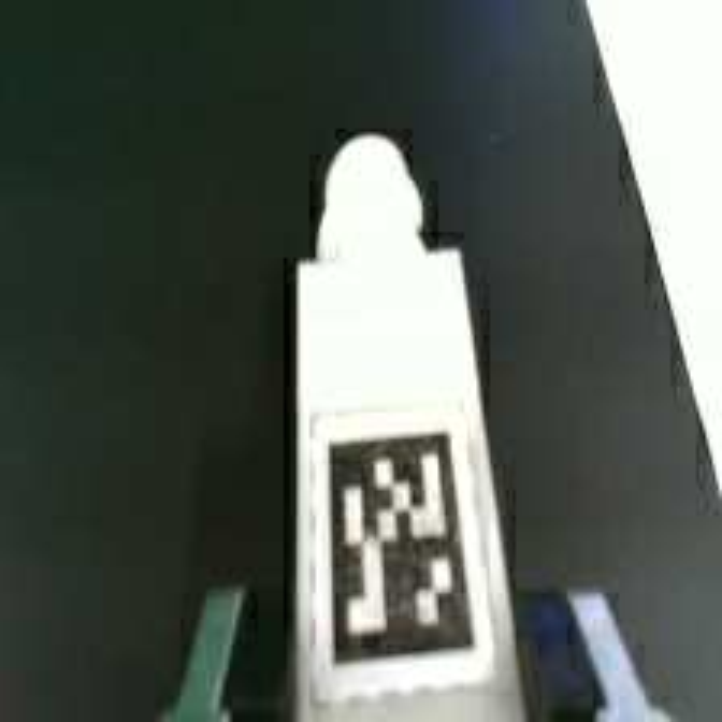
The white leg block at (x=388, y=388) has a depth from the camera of 85 millimetres.
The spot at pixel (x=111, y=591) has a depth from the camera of 101 millimetres.
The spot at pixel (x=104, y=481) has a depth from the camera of 109 millimetres.
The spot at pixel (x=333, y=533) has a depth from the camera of 72 millimetres.
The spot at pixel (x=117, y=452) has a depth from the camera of 111 millimetres.
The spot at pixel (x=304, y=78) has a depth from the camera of 159 millimetres.
